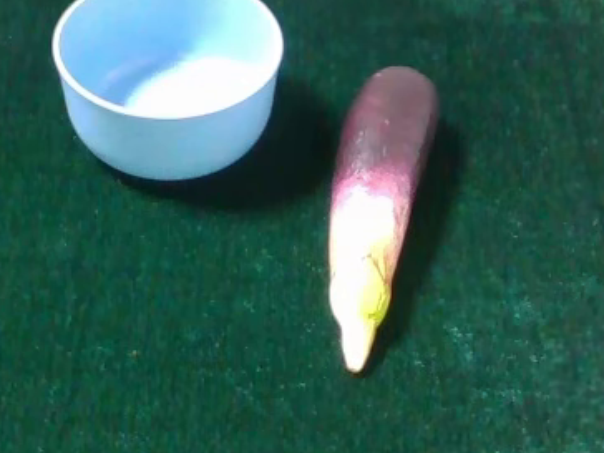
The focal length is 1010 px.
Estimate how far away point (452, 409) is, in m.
0.436
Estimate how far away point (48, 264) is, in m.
0.479
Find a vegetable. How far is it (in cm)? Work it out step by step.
Pixel: (377, 201)
Edge pixels: (331, 207), (406, 227)
Apparent size = sqrt((406 - 331)^2 + (227 - 207)^2) = 78 px
Physical size: about 3.6 cm
Distance from the camera = focal length * physical size / apparent size = 1010 * 3.6 / 78 = 46.6 cm
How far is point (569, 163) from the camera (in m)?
0.538
